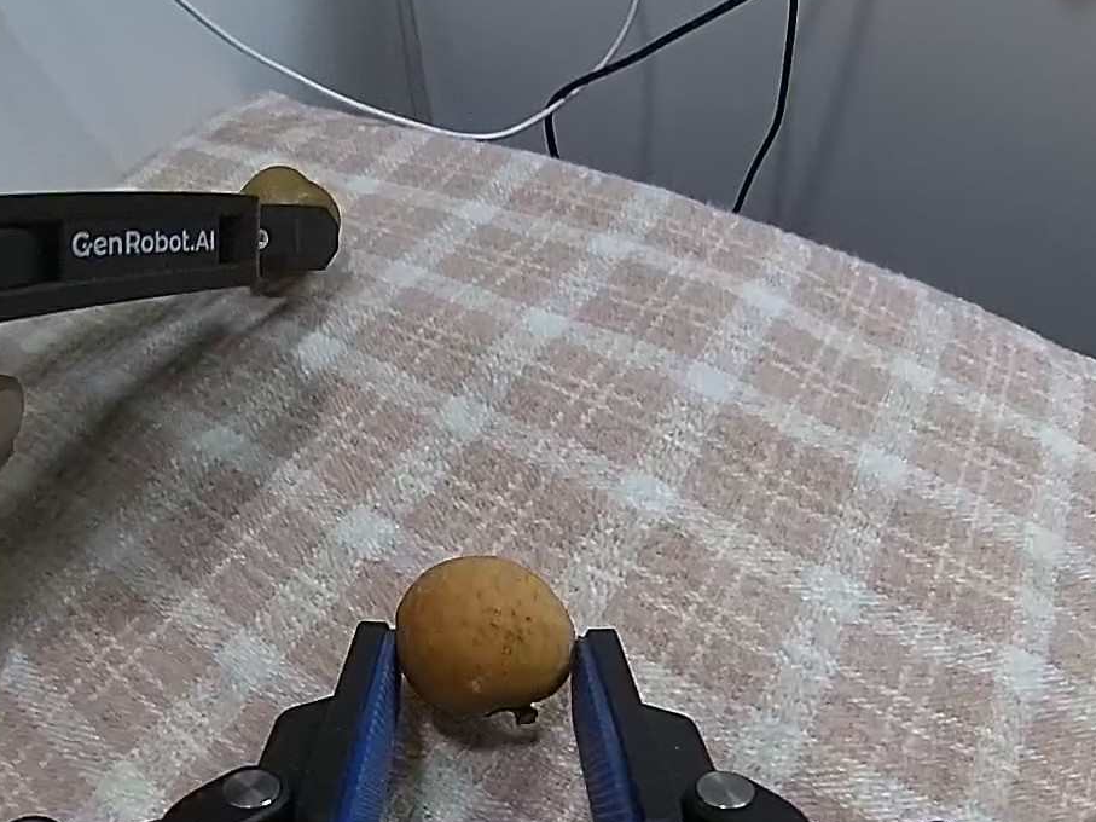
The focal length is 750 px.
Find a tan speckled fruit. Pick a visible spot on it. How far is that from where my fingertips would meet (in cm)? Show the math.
Where the fingertips would meet: at (483, 664), depth: about 12.9 cm
Tan speckled fruit: at (482, 632), depth: about 11.2 cm
Ahead = object depth - fingertip depth = 11.2 - 12.9 = -1.7 cm
Right of the fingertips: about 0.0 cm
Down from the fingertips: about -1.0 cm
Distance = sqrt(ahead^2 + right^2 + down^2) = sqrt((-1.7)^2 + 0.0^2 + (-1.0)^2) = 2.0 cm
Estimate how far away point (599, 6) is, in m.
0.34
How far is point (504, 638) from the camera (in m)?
0.11
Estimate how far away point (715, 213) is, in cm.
22.2
